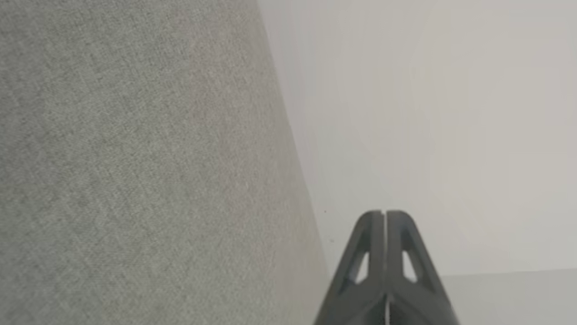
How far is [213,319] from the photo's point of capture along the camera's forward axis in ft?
0.923

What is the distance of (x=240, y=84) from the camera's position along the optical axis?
352 mm

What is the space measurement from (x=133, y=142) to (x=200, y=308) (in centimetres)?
10.2

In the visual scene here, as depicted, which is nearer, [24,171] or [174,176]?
[24,171]

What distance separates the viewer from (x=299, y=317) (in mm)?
433

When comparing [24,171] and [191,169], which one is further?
[191,169]

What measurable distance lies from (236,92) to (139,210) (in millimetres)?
139

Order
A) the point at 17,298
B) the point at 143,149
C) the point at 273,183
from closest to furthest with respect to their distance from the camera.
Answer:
1. the point at 17,298
2. the point at 143,149
3. the point at 273,183

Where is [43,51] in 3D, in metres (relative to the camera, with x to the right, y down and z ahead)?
(-0.090, -0.042, 0.187)

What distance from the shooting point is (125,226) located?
0.221 metres

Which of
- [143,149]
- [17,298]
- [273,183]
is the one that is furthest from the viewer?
[273,183]

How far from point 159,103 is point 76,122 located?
5.5 centimetres

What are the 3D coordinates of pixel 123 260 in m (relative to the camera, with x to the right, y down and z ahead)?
(-0.071, 0.043, 0.218)

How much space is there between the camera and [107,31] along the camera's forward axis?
219 millimetres

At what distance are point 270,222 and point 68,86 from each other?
21.2 centimetres

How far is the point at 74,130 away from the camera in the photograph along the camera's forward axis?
0.199 metres

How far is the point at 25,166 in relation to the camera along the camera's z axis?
179mm

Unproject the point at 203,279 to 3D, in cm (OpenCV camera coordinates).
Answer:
(-4.7, 6.7, 27.4)

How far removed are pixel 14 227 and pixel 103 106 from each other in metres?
0.062

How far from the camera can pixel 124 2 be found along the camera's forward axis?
0.762ft

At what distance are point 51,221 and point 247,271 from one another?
0.540 feet

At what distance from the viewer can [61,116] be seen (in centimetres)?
19.4

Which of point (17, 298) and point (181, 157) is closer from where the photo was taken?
point (17, 298)
